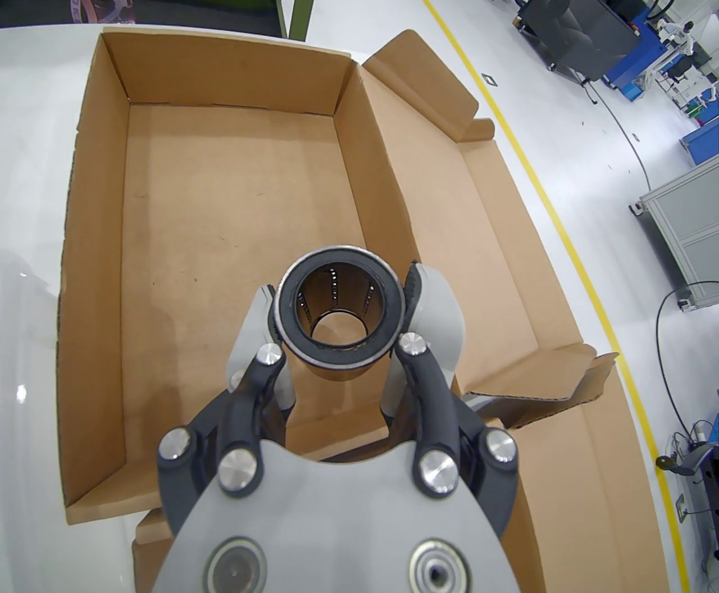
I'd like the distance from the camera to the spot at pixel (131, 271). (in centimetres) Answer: 19.5 centimetres.
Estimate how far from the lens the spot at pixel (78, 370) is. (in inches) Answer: 5.0 inches.
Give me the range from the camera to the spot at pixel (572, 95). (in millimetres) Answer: 2329 millimetres.
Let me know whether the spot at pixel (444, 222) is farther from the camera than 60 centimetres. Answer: No.
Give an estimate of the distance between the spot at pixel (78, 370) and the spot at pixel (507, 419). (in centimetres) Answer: 25.2 centimetres.
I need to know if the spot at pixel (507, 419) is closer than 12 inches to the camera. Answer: Yes.
